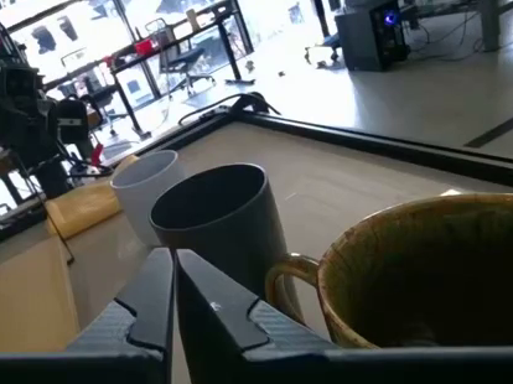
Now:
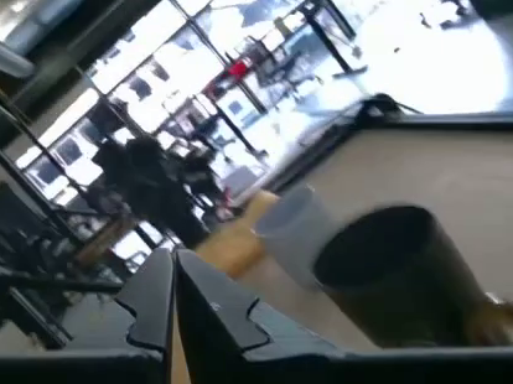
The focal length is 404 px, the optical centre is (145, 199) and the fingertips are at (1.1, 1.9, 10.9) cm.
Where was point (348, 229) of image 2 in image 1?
[190, 179]
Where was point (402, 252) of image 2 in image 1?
[232, 207]
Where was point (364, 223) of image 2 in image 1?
[206, 176]
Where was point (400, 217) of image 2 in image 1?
[238, 173]
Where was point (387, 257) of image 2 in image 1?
[219, 210]
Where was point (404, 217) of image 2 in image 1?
[241, 173]
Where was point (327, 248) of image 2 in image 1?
[168, 193]
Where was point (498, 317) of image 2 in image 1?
[290, 268]
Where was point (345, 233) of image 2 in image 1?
[186, 182]
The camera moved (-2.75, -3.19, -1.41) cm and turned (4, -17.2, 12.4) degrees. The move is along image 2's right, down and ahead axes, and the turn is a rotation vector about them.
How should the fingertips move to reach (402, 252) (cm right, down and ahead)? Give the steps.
In image 1: (232, 207)
Lens distortion: small
Without the rotation = (232, 207) rotated by (-4, 17.2, -12.4) degrees = (375, 202)
Shift in y = 202 - 252 = -50 px
Pixels from centre = 202 - 199 = 3 px
Depth = (focal length * move down - pixels from centre * move ahead) / shift = (404 * (-3.19) - 3 * (-1.41)) / (-50) = (-1288.76 - (-4.23)) / (-50) = -1284.53 / (-50) = 25.7 cm
Right of the camera ≈ 16.5 cm
Down from the camera ≈ 3.4 cm
Offset = (right, down, depth) - fingertips = (16.5, 3.4, 25.7) - (1.1, 1.9, 10.9) = (15.4, 1.5, 14.8) cm
Between the fingers? no
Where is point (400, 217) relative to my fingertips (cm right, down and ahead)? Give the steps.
In image 1: (238, 173)
Lens distortion: small
Without the rotation = (238, 173) rotated by (-4, 17.2, -12.4) degrees = (372, 164)
Shift in y = 164 - 217 = -53 px
Pixels from centre = 164 - 199 = -35 px
Depth = (focal length * move down - pixels from centre * move ahead) / shift = (404 * (-3.19) - (-35) * (-1.41)) / (-53) = (-1288.76 - 49.35) / (-53) = -1338.11 / (-53) = 25.2 cm
Right of the camera ≈ 16.1 cm
Down from the camera ≈ 1.1 cm
Offset = (right, down, depth) - fingertips = (16.1, 1.1, 25.2) - (1.1, 1.9, 10.9) = (15.0, -0.8, 14.3) cm
Between the fingers? no
